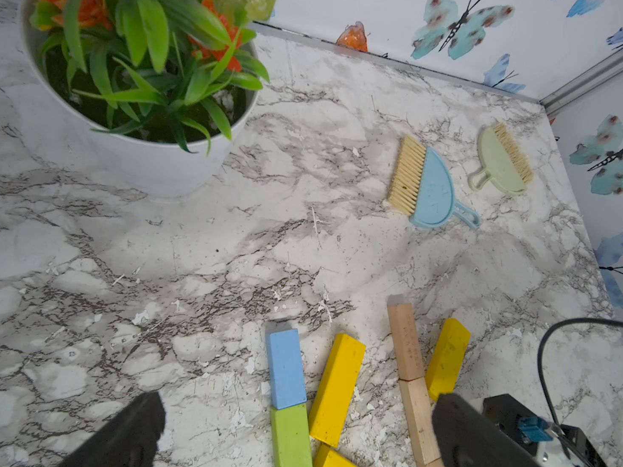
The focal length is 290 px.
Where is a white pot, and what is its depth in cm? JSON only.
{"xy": [157, 168], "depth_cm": 18.4}
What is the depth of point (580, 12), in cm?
44.1
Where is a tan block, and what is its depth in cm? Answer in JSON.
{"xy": [400, 313], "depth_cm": 32.0}
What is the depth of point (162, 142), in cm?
16.3
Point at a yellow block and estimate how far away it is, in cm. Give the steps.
Position in the image: (336, 389)
Opposite edges: (319, 384), (352, 394)
Size in the image = √((352 − 319)² + (394 − 384)²) = 34 px
Actual size ≈ 3.4 cm
Distance = focal length × actual size ÷ size in the image = 290 × 3.4 ÷ 34 = 29.0 cm
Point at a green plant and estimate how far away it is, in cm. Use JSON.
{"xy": [107, 23], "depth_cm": 12.9}
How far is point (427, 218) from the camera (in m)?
0.382
